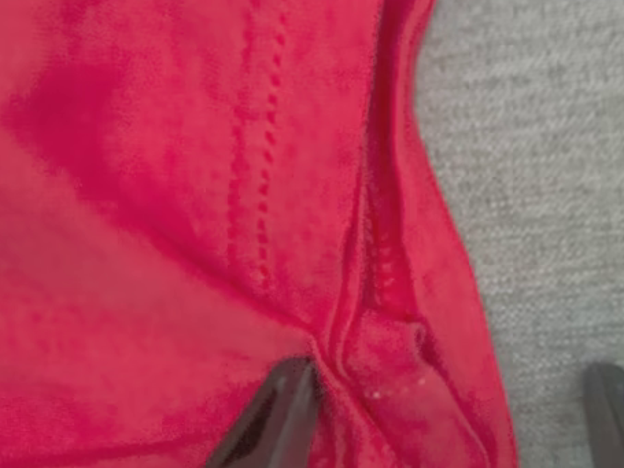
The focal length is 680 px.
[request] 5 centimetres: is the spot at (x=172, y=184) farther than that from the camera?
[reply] yes
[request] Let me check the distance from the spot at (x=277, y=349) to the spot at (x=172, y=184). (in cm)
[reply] 2.9 centimetres
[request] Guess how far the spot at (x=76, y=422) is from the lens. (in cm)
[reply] 11.3 centimetres
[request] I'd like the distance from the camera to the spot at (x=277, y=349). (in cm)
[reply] 10.2 centimetres
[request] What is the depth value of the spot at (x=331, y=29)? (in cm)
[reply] 9.5 centimetres
